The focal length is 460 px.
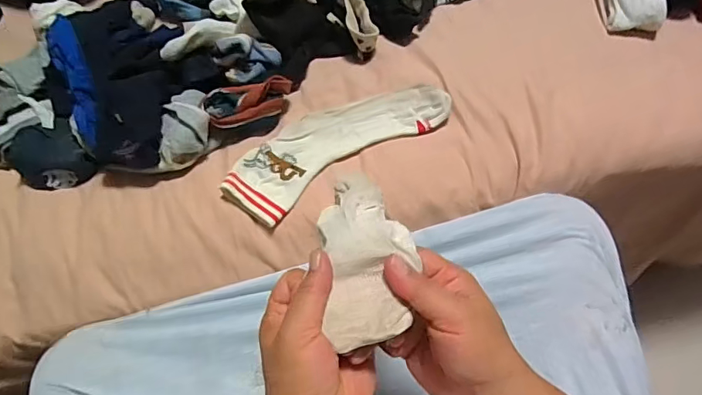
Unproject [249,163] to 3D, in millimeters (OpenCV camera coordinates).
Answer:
(-112, -37, 501)

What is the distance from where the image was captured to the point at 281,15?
543 mm

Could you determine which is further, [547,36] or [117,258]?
[547,36]

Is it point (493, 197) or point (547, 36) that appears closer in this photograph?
point (493, 197)

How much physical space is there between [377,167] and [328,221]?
0.17m

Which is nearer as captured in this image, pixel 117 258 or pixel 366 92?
pixel 117 258

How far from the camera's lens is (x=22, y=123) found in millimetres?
502

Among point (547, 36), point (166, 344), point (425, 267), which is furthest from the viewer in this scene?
point (547, 36)

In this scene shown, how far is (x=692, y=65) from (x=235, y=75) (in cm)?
54.1

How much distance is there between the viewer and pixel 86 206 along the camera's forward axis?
0.50 m

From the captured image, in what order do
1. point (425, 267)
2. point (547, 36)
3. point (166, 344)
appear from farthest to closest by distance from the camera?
point (547, 36) → point (166, 344) → point (425, 267)

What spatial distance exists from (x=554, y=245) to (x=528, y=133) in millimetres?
135

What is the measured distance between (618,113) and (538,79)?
3.74 inches

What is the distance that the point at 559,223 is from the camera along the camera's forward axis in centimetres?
47.2

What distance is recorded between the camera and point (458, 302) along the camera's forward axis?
0.29 m

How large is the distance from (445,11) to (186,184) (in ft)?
1.31

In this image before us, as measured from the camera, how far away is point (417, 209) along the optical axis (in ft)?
1.64

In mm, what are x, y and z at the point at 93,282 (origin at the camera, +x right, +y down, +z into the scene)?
(-267, 88, 472)

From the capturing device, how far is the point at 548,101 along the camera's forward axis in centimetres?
53.0

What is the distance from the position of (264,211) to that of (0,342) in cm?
29.7

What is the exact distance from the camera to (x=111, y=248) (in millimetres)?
477

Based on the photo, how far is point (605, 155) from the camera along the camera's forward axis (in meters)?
0.52

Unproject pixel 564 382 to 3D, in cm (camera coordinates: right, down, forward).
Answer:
(19.4, 16.8, 42.8)
